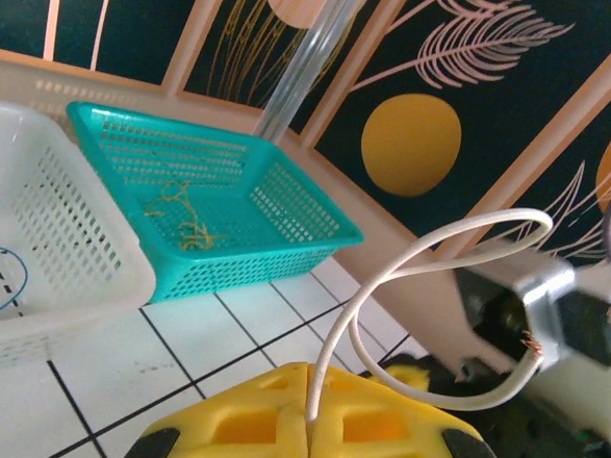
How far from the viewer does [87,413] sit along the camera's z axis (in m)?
0.31

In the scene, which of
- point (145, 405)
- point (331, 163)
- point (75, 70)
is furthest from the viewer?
point (331, 163)

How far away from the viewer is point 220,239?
586mm

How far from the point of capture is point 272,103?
82.5 centimetres

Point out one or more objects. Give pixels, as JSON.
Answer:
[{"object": "teal basket", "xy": [237, 265]}]

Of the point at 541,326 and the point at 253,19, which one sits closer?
the point at 541,326

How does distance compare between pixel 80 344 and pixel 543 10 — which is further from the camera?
pixel 543 10

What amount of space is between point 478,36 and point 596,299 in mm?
634

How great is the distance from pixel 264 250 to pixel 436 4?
1.735 ft

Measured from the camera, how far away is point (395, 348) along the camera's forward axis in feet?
2.03

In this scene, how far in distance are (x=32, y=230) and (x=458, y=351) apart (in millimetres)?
646

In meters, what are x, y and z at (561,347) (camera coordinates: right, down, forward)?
(0.092, 0.042, 0.147)

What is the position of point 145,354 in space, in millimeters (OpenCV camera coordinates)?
(-150, 117, 378)

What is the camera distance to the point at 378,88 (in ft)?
2.44

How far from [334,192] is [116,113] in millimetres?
434

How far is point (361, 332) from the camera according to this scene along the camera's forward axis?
23.73 inches

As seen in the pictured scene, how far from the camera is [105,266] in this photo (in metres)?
0.33

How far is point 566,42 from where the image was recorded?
1.934 ft
